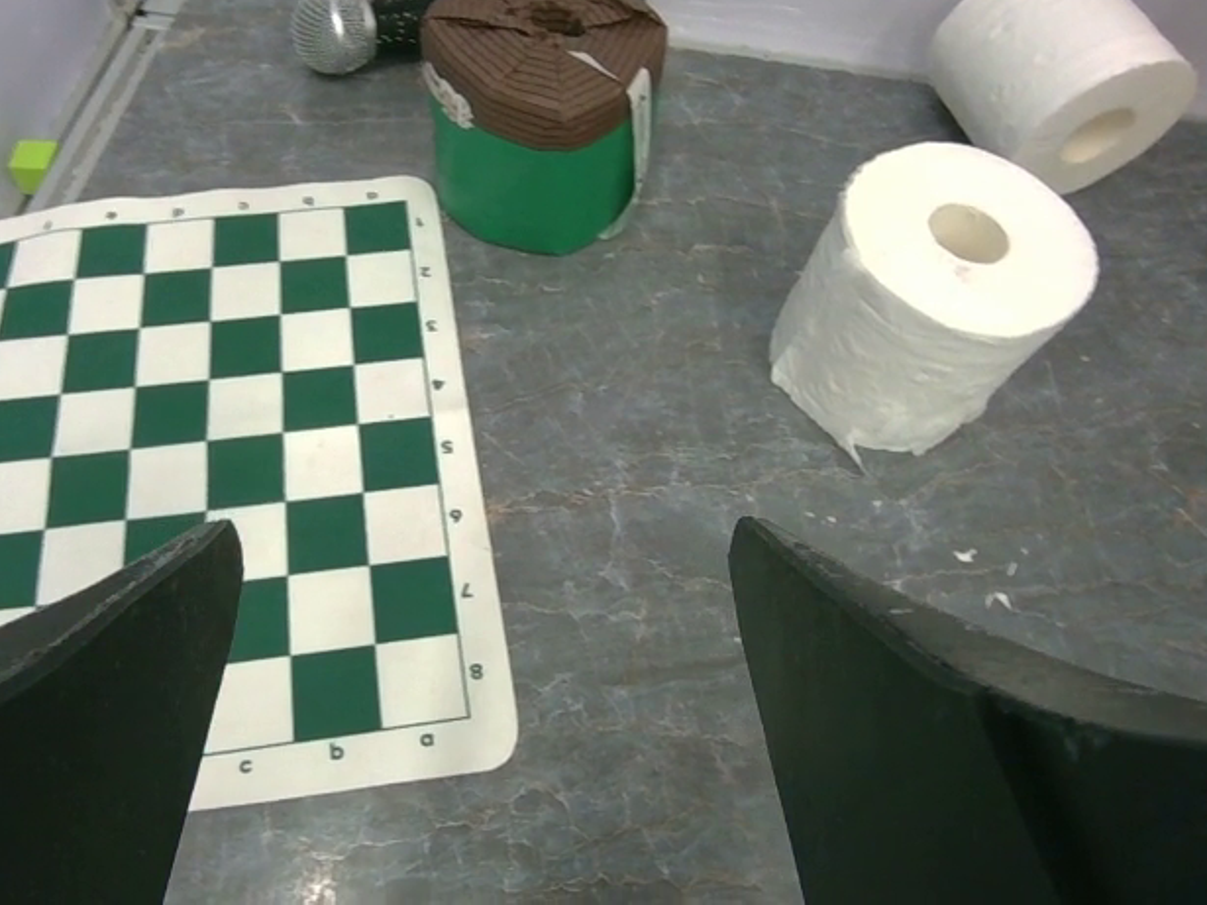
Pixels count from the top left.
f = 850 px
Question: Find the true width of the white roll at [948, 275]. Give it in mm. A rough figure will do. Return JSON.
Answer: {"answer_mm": 104}

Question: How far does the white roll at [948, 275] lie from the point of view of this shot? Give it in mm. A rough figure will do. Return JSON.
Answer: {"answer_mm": 359}

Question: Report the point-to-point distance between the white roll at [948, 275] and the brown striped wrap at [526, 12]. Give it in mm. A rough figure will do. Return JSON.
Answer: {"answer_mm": 234}

